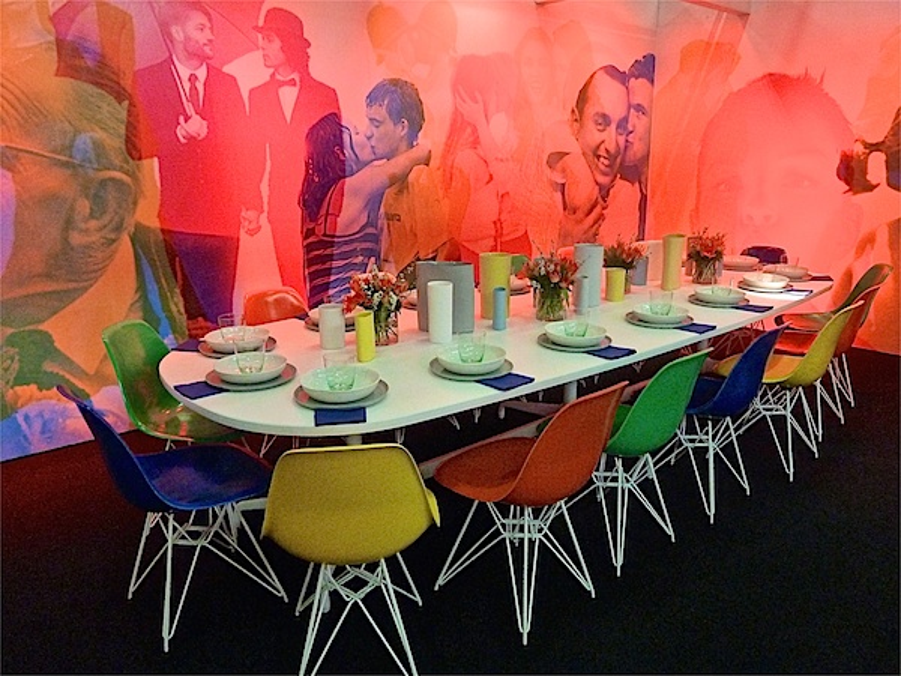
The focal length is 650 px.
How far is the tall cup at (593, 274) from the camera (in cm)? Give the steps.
Edge pixels: (592, 243), (589, 307)
Real size ≈ 31.5 cm
Size in the image = sqrt((592 - 589)^2 + (307 - 243)^2) = 64 px
Distance from the camera = focal length * real size / size in the image = 650 * 31.5 / 64 = 319.9 cm
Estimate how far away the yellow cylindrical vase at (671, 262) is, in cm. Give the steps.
Edge pixels: (674, 233), (672, 291)
Real size ≈ 32.3 cm
Size in the image = sqrt((674 - 672)^2 + (291 - 233)^2) = 58 px
Distance from the camera = focal length * real size / size in the image = 650 * 32.3 / 58 = 362.0 cm
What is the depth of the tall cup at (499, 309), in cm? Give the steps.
Edge pixels: (500, 286), (499, 331)
Real size ≈ 19.3 cm
Size in the image = sqrt((500 - 499)^2 + (331 - 286)^2) = 45 px
Distance from the camera = focal length * real size / size in the image = 650 * 19.3 / 45 = 278.8 cm
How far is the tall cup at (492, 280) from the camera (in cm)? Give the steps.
Edge pixels: (491, 252), (491, 319)
Real size ≈ 31.7 cm
Size in the image = 319 - 252 = 67 px
Distance from the camera = focal length * real size / size in the image = 650 * 31.7 / 67 = 307.5 cm
